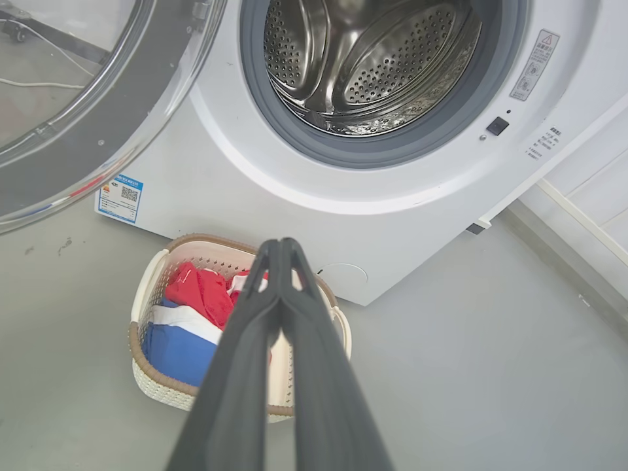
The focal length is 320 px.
Of the surface at (332, 250) and the surface at (613, 284), the one in front from the camera's view is the surface at (332, 250).
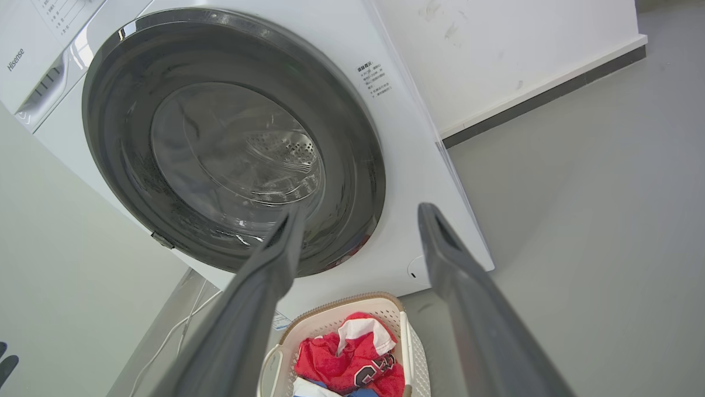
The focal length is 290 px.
Of the surface at (602, 215) and the door at (229, 145), the one in front from the camera's view is the door at (229, 145).
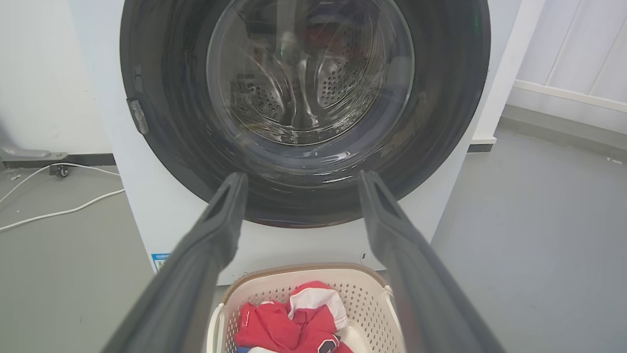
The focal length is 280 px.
Of the surface at (535, 308) and the door at (305, 77), the one in front from the camera's view is the door at (305, 77).
